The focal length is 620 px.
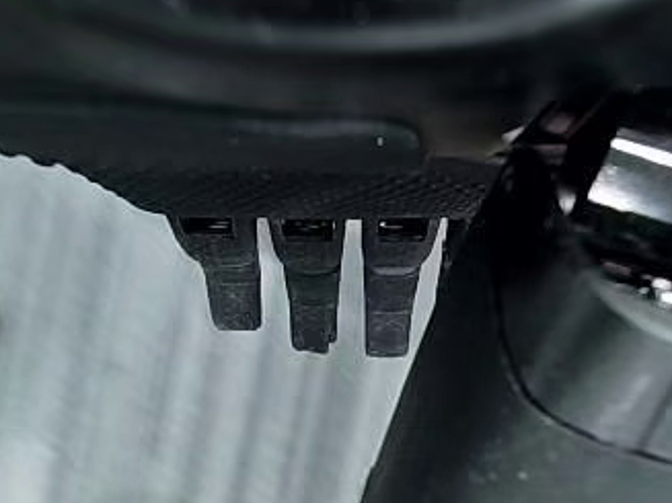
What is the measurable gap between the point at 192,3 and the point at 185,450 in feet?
1.898

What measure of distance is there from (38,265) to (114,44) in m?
0.535

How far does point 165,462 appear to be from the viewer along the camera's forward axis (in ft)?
1.876

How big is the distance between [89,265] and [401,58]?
1.773 ft

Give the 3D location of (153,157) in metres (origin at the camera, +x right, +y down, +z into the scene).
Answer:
(-0.019, -0.010, 0.068)

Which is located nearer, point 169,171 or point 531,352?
point 531,352

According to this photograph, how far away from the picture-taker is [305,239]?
0.141 meters

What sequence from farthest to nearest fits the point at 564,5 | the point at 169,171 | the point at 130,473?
1. the point at 130,473
2. the point at 169,171
3. the point at 564,5

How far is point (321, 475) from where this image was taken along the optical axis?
2.034 feet

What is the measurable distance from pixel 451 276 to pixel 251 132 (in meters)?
0.026

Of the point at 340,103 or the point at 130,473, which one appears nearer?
the point at 340,103

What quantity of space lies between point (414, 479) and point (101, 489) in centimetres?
57.0

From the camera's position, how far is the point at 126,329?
55.9cm

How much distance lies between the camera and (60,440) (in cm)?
54.5

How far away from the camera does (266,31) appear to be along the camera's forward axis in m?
0.054

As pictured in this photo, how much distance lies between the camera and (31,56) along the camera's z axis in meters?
0.058

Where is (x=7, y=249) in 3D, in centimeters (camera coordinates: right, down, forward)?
(-26.9, 0.0, 53.0)

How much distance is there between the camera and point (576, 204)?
59 millimetres

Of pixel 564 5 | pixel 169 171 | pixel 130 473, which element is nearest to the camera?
pixel 564 5

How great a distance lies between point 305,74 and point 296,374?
1.868ft

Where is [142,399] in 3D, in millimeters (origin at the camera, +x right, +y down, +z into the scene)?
(-175, 135, 564)

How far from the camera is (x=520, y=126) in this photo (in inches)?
2.43

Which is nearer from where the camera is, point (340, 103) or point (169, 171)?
point (340, 103)
